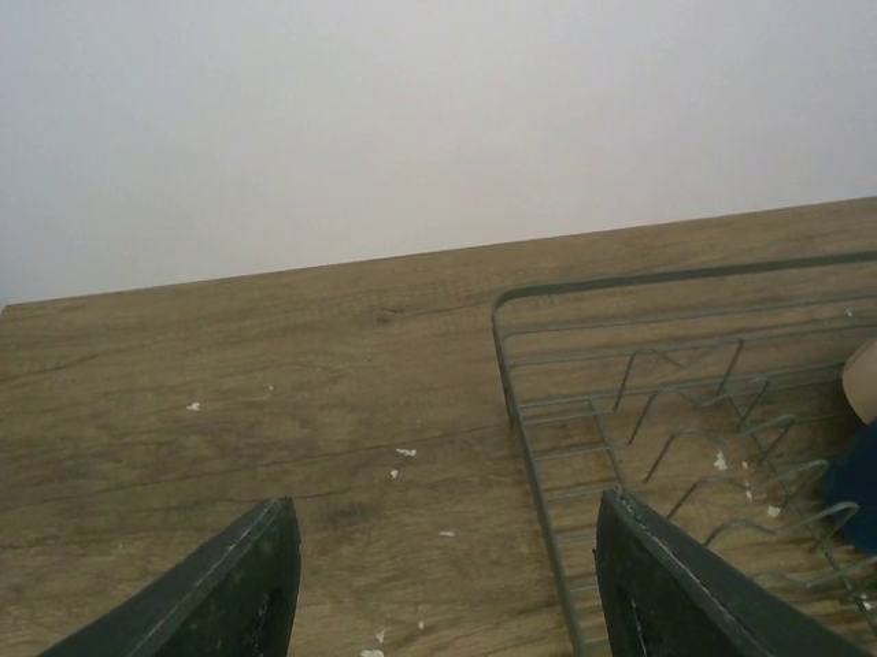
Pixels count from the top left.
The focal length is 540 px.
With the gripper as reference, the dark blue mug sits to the right.
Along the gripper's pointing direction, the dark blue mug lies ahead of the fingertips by 183 millimeters.
